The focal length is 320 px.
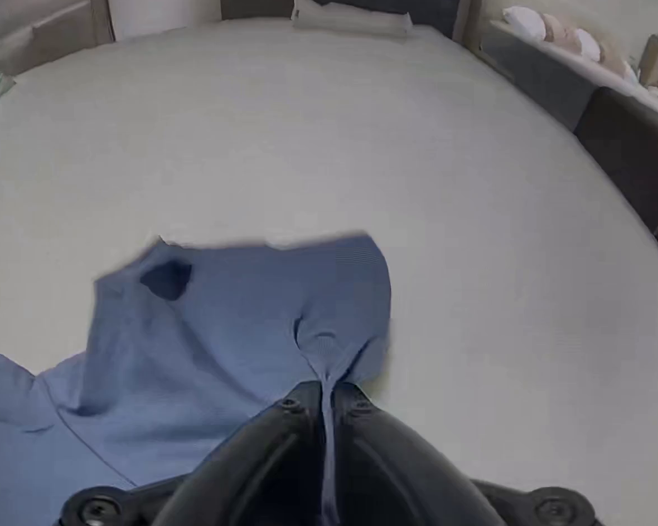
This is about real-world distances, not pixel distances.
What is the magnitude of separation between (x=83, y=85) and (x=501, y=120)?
2.549 ft

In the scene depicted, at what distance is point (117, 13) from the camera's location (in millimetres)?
1542

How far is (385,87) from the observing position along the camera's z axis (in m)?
0.406

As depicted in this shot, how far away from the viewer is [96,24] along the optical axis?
1425 mm

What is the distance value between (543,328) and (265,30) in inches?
33.31

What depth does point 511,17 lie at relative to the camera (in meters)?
1.586

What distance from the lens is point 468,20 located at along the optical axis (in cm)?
189.8

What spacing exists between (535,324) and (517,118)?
1.202 feet

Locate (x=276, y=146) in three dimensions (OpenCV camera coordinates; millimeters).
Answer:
(-51, -113, 291)

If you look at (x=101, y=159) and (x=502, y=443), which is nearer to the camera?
(x=502, y=443)

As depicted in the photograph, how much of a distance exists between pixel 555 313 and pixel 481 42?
259.3 centimetres

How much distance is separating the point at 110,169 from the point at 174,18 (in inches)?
95.46

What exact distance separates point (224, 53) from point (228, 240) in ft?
1.669

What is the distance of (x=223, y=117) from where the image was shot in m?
0.327

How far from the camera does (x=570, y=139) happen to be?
0.383m

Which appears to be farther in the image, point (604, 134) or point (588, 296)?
point (604, 134)

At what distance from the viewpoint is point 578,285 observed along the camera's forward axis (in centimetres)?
20.5

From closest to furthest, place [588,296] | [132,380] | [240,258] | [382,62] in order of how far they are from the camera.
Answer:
[132,380], [240,258], [588,296], [382,62]

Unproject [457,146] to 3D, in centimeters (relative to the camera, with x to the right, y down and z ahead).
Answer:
(14.1, -12.8, 31.5)

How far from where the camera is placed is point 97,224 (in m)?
0.219

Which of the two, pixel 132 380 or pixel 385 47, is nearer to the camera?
pixel 132 380

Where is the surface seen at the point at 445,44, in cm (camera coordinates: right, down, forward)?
(30.9, -57.9, 67.2)

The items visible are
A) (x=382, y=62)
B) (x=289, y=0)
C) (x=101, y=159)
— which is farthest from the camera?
(x=289, y=0)
